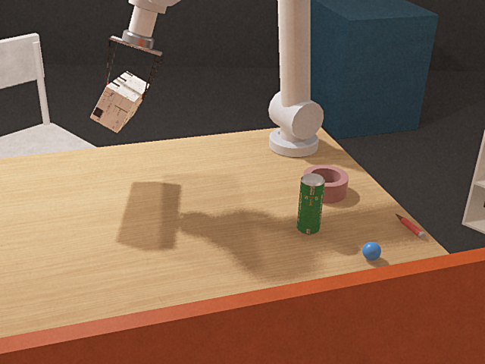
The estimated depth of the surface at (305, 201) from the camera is one hundred thirty-three centimetres.
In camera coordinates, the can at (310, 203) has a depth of one hundred thirty-three centimetres.
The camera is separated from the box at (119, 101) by one hundred thirty-one centimetres.
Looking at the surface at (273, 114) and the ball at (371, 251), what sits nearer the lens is the ball at (371, 251).
